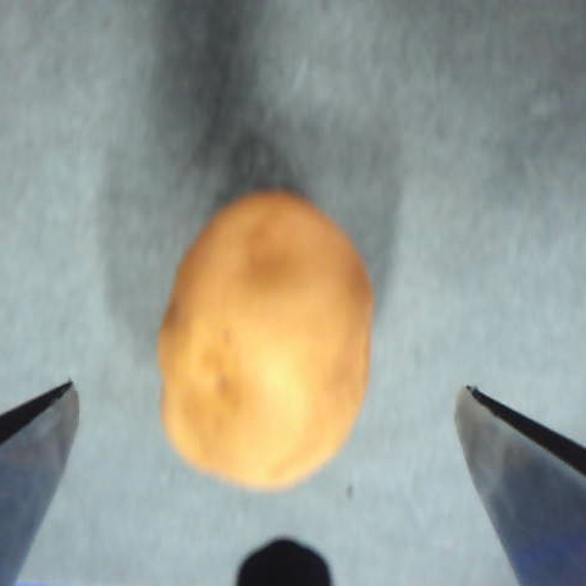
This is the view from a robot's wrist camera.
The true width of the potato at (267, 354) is 6.2 cm.
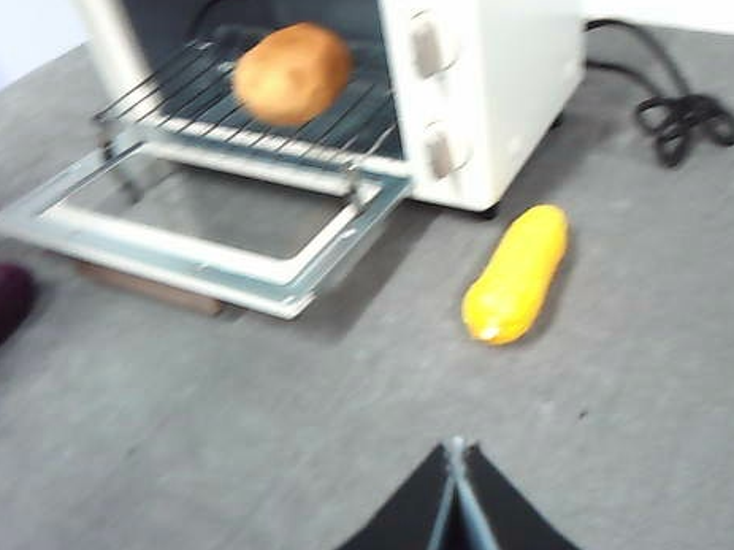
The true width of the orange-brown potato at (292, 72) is 8.6 cm.
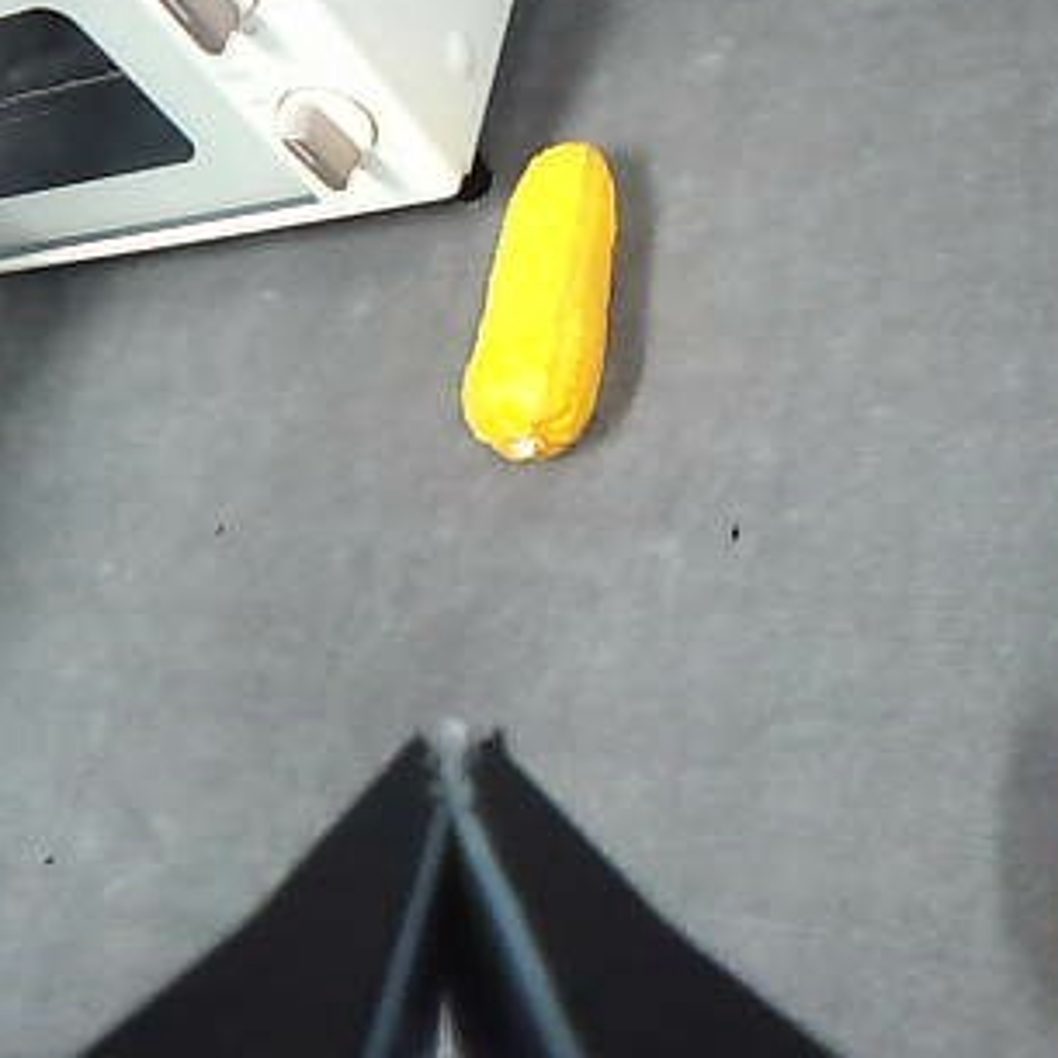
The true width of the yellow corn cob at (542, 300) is 4.5 cm.
